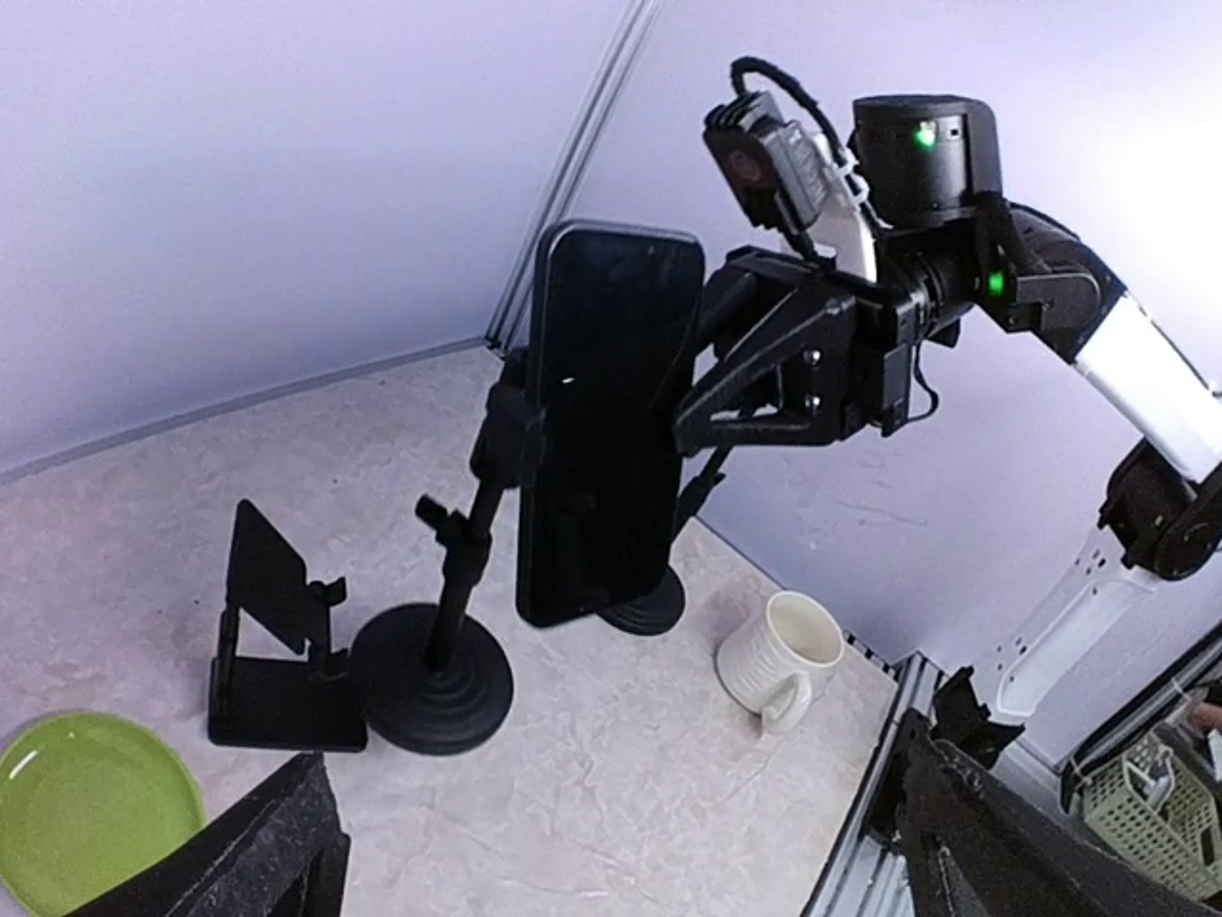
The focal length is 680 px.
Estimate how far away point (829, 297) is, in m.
0.247
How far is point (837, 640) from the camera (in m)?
0.610
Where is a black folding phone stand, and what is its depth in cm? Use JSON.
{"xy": [264, 702], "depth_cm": 40.7}
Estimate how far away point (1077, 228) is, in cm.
55.6
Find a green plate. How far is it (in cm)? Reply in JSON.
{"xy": [100, 801], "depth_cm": 29.5}
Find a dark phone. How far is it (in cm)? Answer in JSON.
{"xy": [617, 287], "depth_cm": 22.0}
